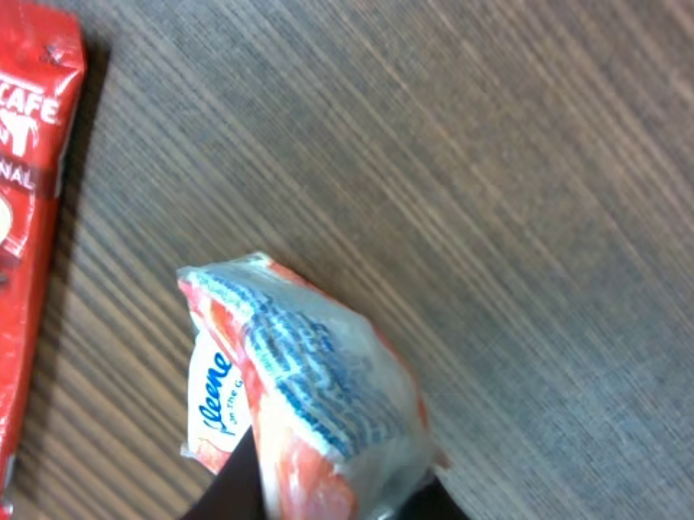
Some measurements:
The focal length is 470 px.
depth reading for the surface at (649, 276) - 11 cm
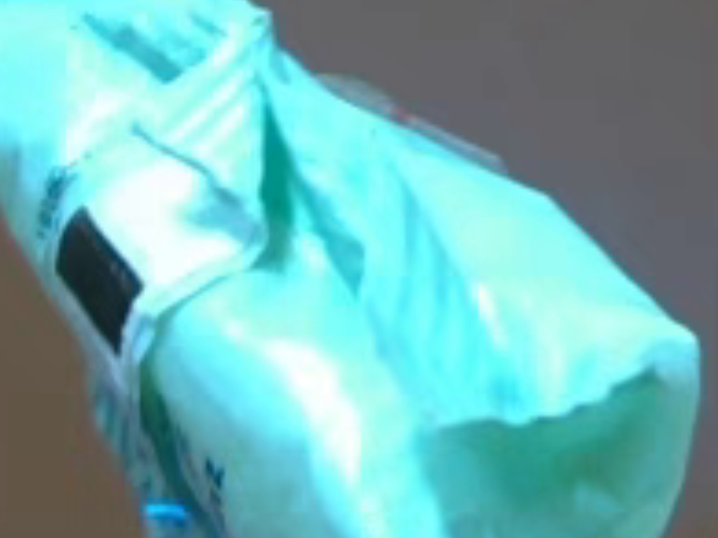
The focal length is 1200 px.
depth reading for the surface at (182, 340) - 8 cm
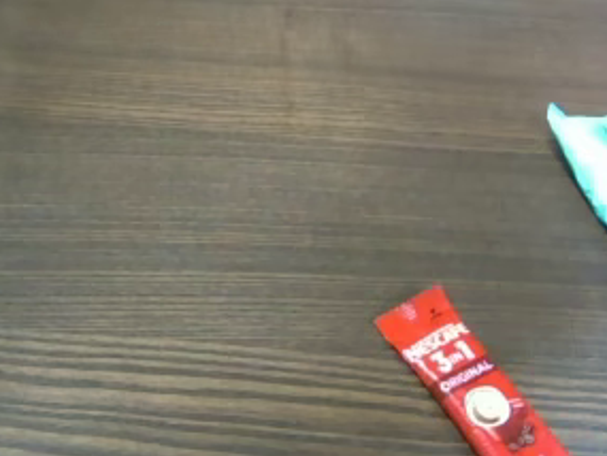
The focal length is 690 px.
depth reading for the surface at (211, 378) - 27 cm
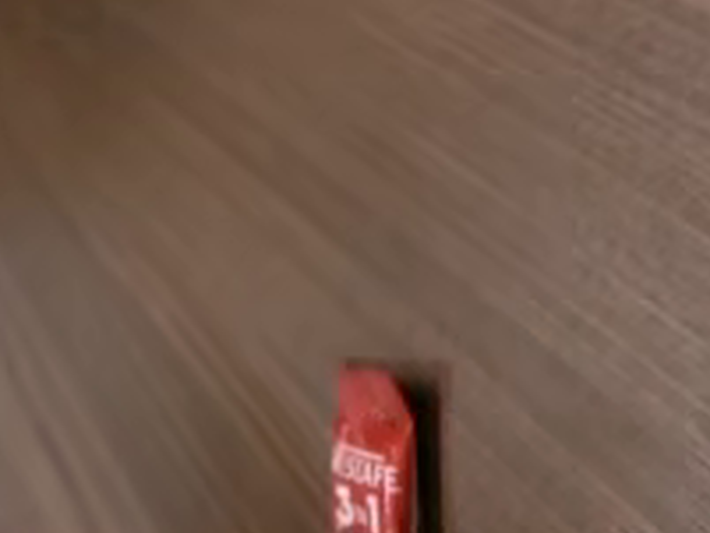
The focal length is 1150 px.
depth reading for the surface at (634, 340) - 18 cm
